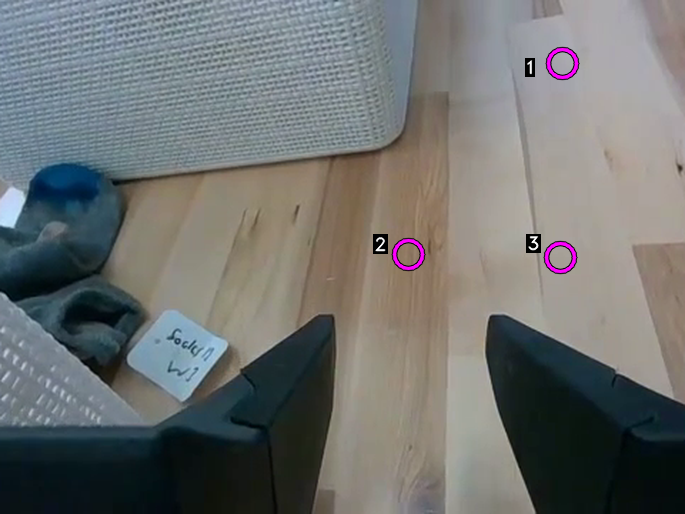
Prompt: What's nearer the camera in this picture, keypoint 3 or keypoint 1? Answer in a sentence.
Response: Keypoint 3 is closer to the camera.

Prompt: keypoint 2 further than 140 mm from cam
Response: yes

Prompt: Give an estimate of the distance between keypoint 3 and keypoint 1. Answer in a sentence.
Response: That's roughly 168 mm.

